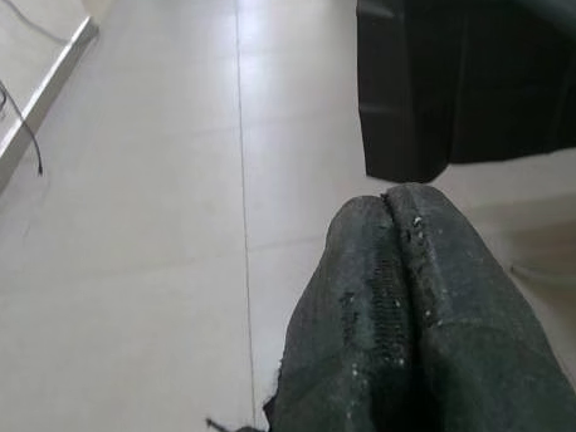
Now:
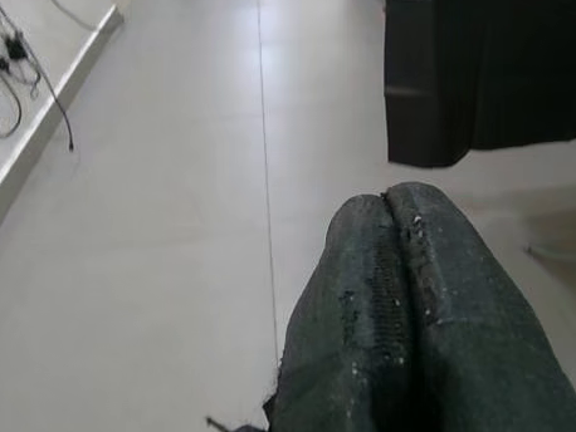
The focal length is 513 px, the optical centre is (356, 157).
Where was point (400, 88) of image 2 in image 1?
[374, 106]
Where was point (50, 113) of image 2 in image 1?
[19, 135]
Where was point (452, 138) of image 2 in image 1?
[430, 158]
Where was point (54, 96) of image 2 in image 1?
[22, 117]
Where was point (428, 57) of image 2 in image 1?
[401, 77]
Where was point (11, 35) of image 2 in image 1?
out of view
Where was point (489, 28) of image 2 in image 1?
[464, 46]
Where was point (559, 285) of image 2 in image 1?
[543, 307]
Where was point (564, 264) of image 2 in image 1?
[548, 284]
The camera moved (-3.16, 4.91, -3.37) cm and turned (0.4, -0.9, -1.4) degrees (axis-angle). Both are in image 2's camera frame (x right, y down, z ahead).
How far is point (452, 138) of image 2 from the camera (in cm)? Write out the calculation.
Same point in image 1: (430, 158)
Lens distortion: small
With the camera's turn undone = (430, 158) rotated by (-0.4, 0.9, 1.4) degrees = (438, 163)
Parallax in y = 163 - 138 = 25 px
Pixels from centre = 163 - 157 = 6 px
Depth = (focal length * move down - pixels from centre * move ahead) / parallax = (513 * 4.91 - 6 * (-3.37)) / 25 = (2518.83 - (-20.22)) / 25 = 2539.05 / 25 = 101.6 cm
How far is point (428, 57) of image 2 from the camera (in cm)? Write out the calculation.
Same point in image 1: (401, 77)
Lens distortion: small
With the camera's turn undone = (401, 77) rotated by (-0.4, 0.9, 1.4) degrees = (411, 82)
Parallax in y = 82 - 57 = 25 px
Pixels from centre = 82 - 157 = -75 px
Depth = (focal length * move down - pixels from centre * move ahead) / parallax = (513 * 4.91 - (-75) * (-3.37)) / 25 = (2518.83 - 252.75) / 25 = 2266.08 / 25 = 90.6 cm
